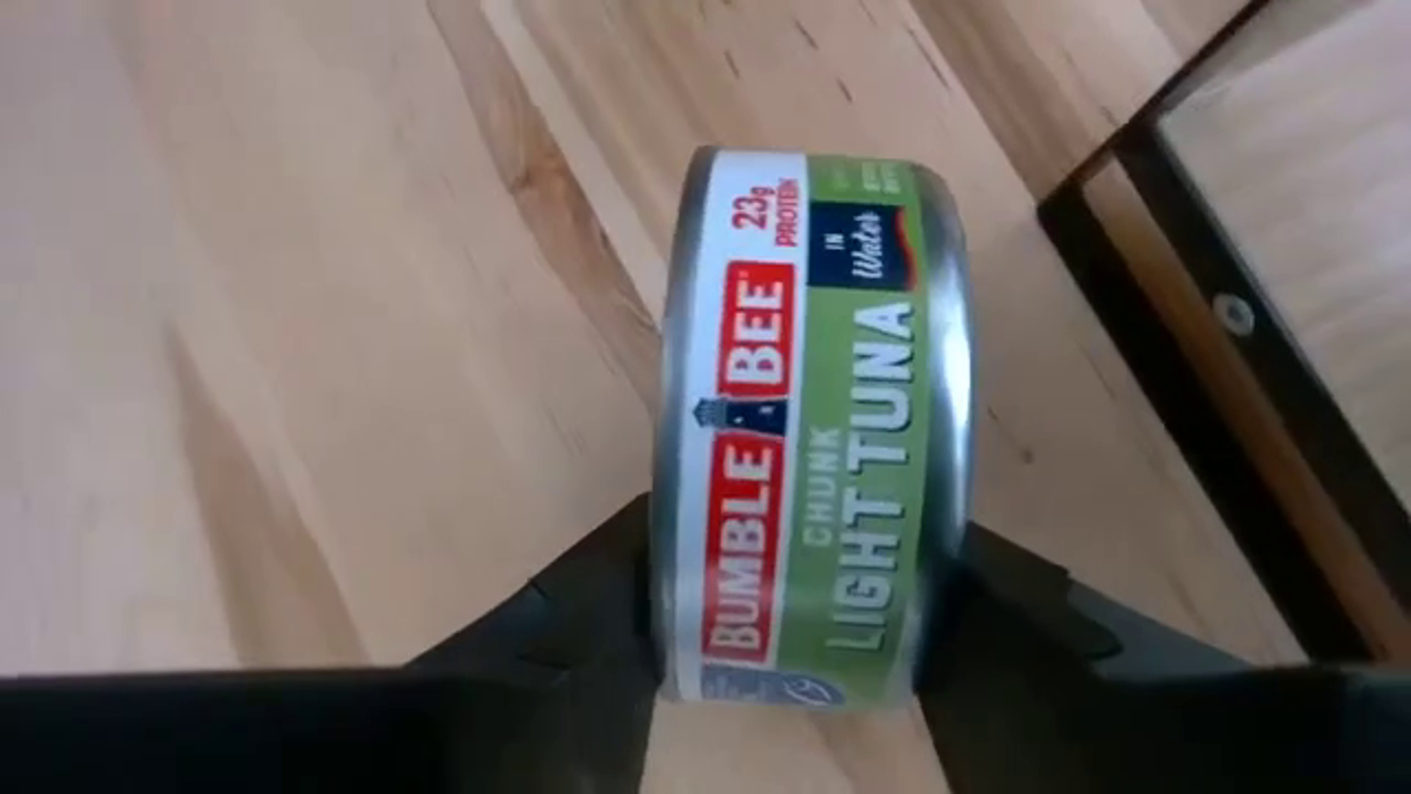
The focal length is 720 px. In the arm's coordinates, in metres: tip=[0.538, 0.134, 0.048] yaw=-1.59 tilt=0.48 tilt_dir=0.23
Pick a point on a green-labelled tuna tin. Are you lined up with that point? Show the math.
Green-labelled tuna tin: at (816, 431)
Spot straight below the gripper: (787, 520)
Offset right in the picture ~ 0.004 m
Offset up in the picture ~ 0.012 m
Picture right, in the arm's axes = (cos(yaw), sin(yaw)) = (cos(-1.59), sin(-1.59)) = (-0.019, -1.000)
Picture up, in the arm's axes = (-sin(yaw), cos(yaw)) = (1.000, -0.019)
Move = offset right * picture right + offset up * picture up = 0.004 * (-0.019, -1.000) + 0.012 * (1.000, -0.019) = (0.012, -0.004) m
New position = tip + move = (0.538, 0.134) + (0.012, -0.004) = (0.550, 0.130) m
Distance to move = sqrt(0.012**2 + (-0.004)**2) = 0.013 m
Lined up (within 0.02 m)? 0.013 < 0.02, so yes
